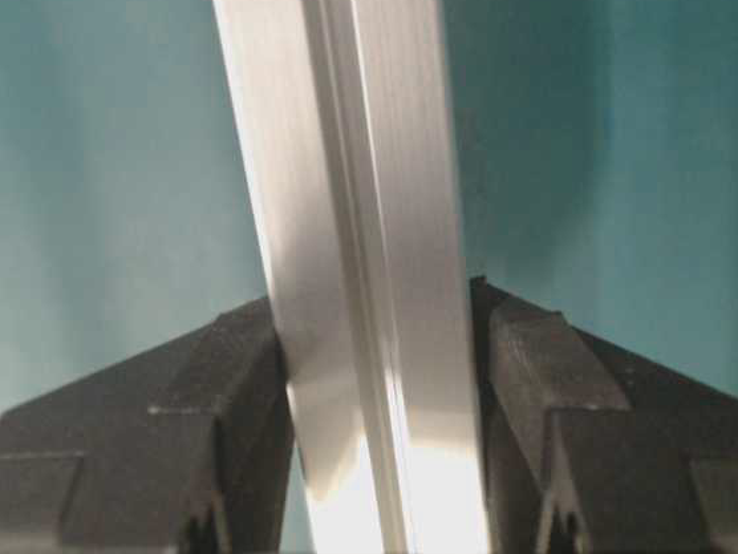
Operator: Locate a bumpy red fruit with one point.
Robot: bumpy red fruit not visible
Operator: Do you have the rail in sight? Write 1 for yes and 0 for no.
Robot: 1
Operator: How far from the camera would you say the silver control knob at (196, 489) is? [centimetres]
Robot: no silver control knob visible
